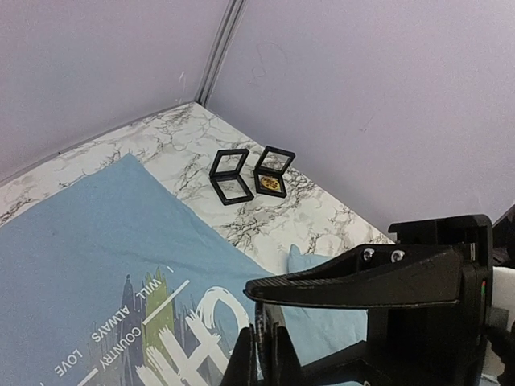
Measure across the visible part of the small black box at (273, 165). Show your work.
Physical size ≈ 10.3 cm
Edge pixels: (267, 194), (278, 147)
Apparent size = √((278 - 267)² + (194 - 147)²) = 48 px
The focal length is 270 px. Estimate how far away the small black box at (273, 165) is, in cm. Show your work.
Depth = focal length · physical size / apparent size = 270 · 10.3 / 48 = 57.9 cm
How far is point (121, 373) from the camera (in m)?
0.25
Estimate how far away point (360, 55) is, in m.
0.54
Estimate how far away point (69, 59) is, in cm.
34.9
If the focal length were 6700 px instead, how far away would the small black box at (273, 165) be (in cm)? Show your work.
Depth = focal length · physical size / apparent size = 6700 · 10.3 / 48 = 1437.7 cm
